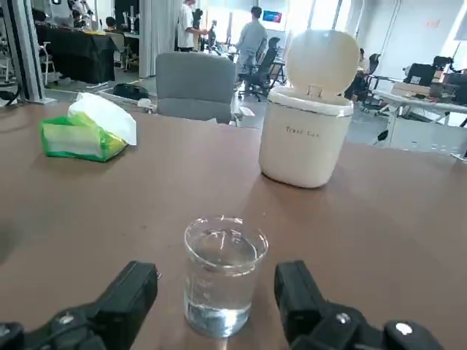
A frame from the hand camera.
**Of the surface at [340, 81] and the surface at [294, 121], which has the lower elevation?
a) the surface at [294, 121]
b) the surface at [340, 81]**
a

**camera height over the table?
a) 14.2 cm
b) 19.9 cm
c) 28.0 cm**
b

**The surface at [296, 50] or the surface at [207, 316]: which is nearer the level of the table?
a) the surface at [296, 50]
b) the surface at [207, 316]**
b

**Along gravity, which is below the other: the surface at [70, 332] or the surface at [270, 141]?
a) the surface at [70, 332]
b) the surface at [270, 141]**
b

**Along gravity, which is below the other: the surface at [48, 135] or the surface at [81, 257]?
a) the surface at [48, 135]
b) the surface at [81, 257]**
b

